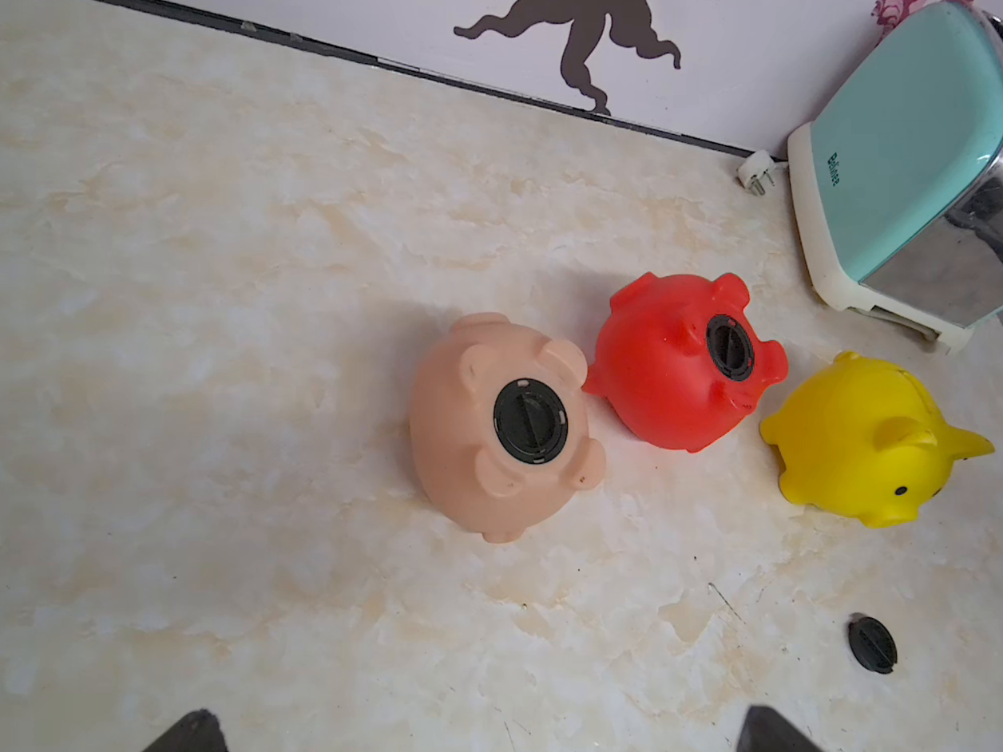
Question: Pushing the red pig away from the yellow piggy bank: left or right, camera view?
(A) right
(B) left
Answer: B

Question: Seen from in front of a backlit sign showing this photo, does the red pig appear to the left or right of the yellow piggy bank?
(A) left
(B) right
Answer: A

